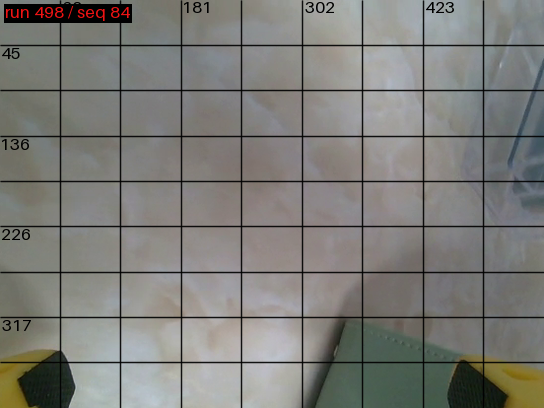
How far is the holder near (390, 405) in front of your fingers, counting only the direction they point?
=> Still 3.1 cm.
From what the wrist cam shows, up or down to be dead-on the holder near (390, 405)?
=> Down, in the image.
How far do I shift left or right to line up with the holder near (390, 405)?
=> 4.9 cm to the right, more or less.
